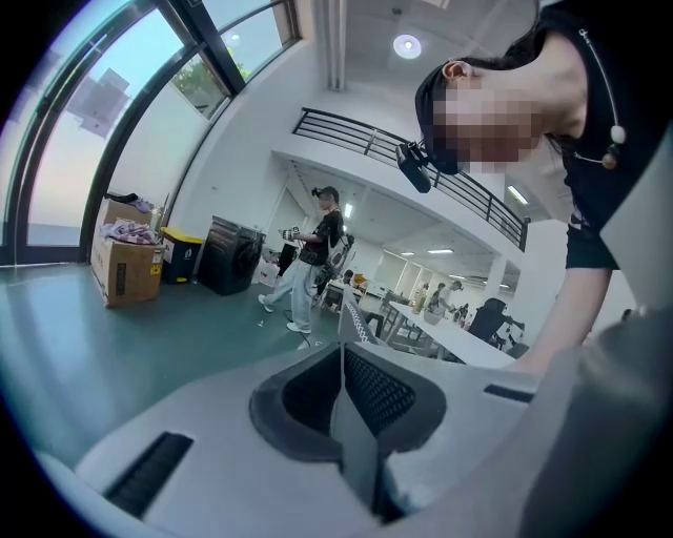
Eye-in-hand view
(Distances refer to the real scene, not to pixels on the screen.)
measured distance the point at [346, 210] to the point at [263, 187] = 2.2 m
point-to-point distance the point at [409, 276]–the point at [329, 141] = 5.5 m
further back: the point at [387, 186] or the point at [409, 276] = the point at [409, 276]
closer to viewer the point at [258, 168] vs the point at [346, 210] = the point at [258, 168]
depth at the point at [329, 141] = 2.6 m
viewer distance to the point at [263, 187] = 2.8 m
